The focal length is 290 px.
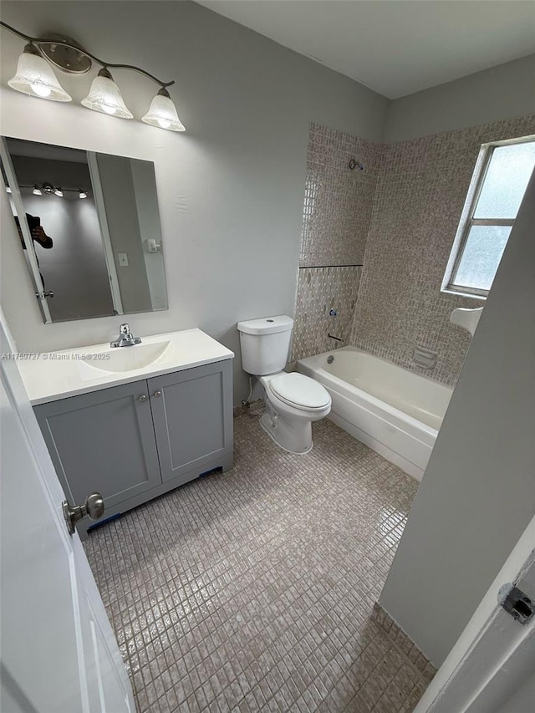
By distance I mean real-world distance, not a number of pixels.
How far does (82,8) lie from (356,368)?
2807 millimetres

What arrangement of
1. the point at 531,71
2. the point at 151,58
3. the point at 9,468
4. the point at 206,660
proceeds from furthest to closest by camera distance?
the point at 531,71, the point at 151,58, the point at 206,660, the point at 9,468

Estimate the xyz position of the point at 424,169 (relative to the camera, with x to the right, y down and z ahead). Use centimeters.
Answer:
(115, -138, 212)

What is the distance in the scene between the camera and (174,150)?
60.6 inches

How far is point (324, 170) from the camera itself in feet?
6.94

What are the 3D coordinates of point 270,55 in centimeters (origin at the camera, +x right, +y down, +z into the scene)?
(2, -172, 165)

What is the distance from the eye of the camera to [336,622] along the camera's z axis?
1.17 metres

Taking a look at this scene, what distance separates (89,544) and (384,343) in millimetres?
2550

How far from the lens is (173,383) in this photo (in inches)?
55.7

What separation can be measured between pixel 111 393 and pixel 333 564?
1299 mm

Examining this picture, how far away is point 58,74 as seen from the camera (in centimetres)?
120

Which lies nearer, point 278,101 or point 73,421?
point 73,421

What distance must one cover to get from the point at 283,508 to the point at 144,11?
2.50m

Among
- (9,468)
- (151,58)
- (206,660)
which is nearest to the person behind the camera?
(9,468)

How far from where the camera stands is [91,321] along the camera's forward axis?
1.58m

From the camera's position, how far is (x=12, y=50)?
1.11 meters

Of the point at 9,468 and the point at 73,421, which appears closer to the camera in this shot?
the point at 9,468

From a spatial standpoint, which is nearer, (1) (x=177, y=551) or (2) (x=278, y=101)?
(1) (x=177, y=551)

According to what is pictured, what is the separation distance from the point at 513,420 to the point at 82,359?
1707 mm

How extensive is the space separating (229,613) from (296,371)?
1.77 m

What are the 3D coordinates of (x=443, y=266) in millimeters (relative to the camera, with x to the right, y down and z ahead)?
(1317, -676, 2164)

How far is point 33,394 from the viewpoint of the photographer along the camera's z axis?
3.62ft

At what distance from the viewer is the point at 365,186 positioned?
93.4 inches
